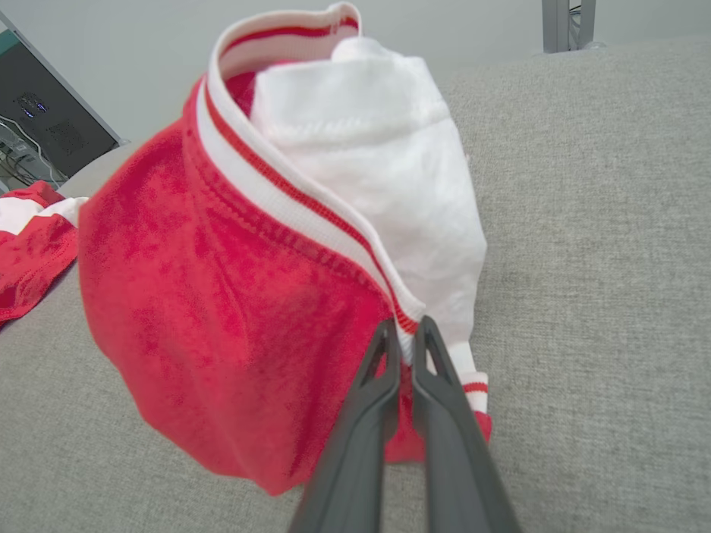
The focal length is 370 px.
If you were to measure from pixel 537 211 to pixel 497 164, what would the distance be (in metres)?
0.046

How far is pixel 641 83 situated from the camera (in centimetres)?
20.5

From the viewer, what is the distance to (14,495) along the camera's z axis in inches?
7.98

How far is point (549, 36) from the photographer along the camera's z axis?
48.2 centimetres

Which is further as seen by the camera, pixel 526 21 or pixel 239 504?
pixel 526 21

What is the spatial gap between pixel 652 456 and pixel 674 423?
0.041 ft

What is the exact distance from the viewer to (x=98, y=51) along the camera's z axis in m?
0.758

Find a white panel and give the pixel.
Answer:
(379, 143)

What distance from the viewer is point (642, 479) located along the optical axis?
3.85 inches

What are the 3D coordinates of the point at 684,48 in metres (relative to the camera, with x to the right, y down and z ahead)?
(0.217, -0.145, 0.214)

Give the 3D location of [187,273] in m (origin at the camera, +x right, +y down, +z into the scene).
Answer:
(-0.048, 0.002, 0.113)

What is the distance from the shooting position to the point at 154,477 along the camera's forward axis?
0.169 meters

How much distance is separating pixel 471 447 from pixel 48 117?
1.526 meters

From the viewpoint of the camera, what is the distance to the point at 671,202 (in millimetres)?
146

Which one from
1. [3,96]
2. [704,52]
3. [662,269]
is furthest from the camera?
[3,96]

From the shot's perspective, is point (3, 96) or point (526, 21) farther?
point (3, 96)

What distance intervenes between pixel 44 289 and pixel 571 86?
412 mm

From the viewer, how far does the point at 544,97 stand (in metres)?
0.230
